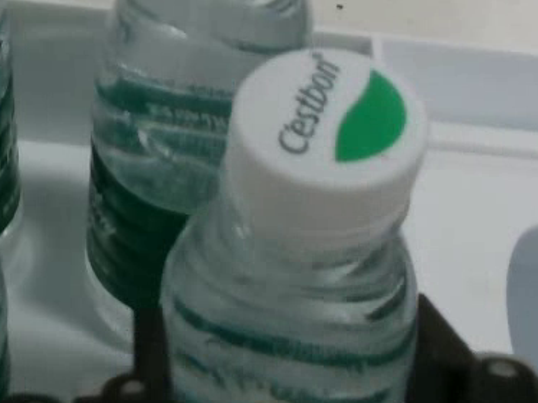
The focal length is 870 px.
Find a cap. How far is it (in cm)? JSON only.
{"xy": [327, 148], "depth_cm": 14.1}
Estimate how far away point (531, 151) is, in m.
0.29
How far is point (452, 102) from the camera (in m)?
0.34
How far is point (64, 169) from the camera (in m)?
0.36
